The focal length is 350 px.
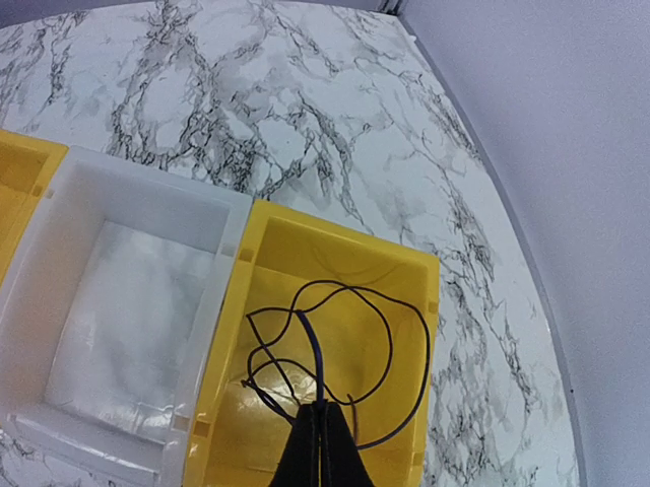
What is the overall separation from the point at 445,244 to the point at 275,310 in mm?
174

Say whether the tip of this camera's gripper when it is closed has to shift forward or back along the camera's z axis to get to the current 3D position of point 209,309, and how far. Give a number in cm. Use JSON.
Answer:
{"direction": "forward", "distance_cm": 6.8}

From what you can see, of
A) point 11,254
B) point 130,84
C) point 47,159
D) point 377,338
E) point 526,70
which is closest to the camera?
point 11,254

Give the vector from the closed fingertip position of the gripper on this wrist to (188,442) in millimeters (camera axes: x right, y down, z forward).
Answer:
(-59, 39, 39)

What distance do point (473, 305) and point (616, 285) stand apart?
0.16 meters

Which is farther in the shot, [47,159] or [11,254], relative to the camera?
[47,159]

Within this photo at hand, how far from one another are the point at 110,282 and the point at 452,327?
27.7 cm

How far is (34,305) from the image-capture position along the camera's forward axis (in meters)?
0.15

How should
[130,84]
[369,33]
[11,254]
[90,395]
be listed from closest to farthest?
[11,254] < [90,395] < [130,84] < [369,33]

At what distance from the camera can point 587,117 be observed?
0.890ft

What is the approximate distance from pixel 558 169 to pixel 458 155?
0.12 metres

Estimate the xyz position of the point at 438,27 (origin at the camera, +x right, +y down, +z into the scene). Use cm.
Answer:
(18.6, -32.7, 44.7)

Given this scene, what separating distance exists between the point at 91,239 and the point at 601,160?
0.46m

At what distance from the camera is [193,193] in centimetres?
18.3

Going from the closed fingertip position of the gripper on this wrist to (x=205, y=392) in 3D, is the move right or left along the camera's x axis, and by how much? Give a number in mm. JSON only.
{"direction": "left", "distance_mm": 52}

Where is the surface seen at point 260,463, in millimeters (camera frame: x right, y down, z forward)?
(-37, 148, 200)

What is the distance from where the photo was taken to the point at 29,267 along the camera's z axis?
0.463 ft

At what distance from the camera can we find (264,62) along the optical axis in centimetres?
34.9

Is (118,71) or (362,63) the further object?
(362,63)

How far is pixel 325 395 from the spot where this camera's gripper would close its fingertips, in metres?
0.15

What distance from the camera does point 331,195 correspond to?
302 mm

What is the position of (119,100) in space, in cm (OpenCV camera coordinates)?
(-18.9, -13.4, 28.1)

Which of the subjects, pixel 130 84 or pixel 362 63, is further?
pixel 362 63

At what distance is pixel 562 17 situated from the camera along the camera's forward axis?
0.26m

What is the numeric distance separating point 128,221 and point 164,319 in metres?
0.07

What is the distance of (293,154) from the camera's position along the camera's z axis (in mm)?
308

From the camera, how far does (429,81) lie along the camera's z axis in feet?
1.38
